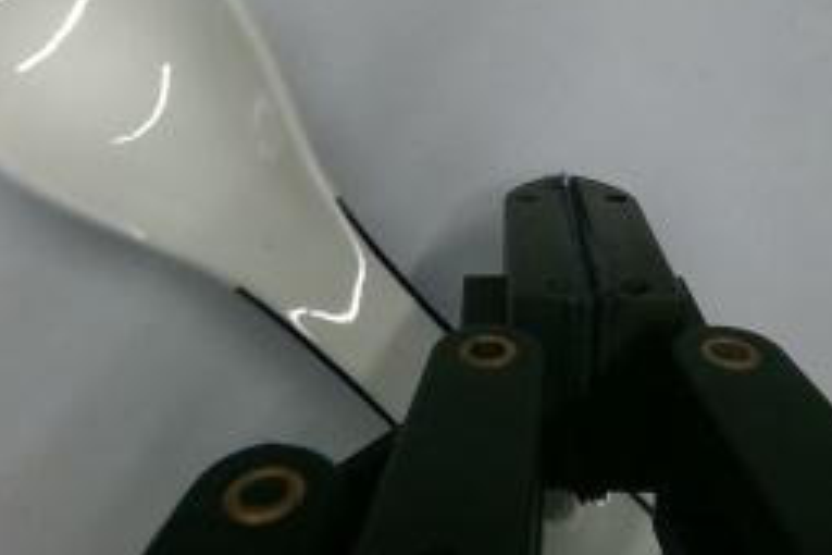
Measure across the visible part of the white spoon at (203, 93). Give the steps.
Real span ≈ 3.0 cm
Edge pixels: (118, 230), (250, 20)
Span in the image = sqrt((250 - 118)^2 + (230 - 20)^2) = 248 px
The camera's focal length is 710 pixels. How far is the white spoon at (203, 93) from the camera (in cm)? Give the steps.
Depth = focal length * real span / span in the image = 710 * 3.0 / 248 = 8.6 cm
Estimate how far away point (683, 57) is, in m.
0.124
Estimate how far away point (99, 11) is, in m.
0.088
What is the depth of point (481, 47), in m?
0.121
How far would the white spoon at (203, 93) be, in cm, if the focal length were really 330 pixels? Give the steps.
Depth = focal length * real span / span in the image = 330 * 3.0 / 248 = 4.0 cm
